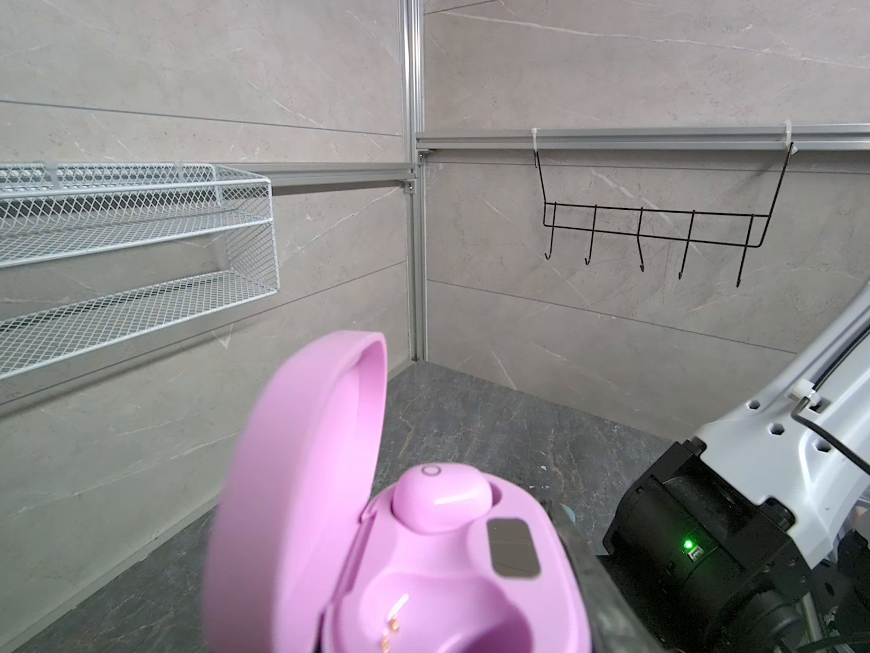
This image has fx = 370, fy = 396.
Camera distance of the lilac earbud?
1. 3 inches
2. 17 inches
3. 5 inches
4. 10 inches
1.
